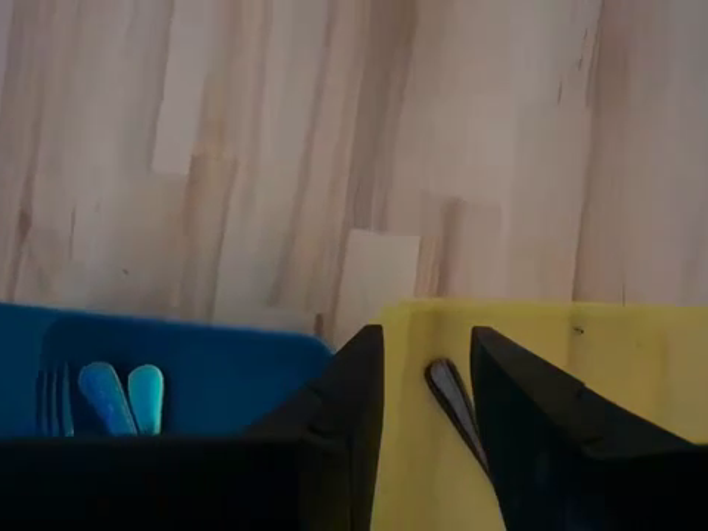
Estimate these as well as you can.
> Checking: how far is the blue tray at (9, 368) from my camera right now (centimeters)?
26.9 cm
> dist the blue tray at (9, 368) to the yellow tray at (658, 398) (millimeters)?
364 mm
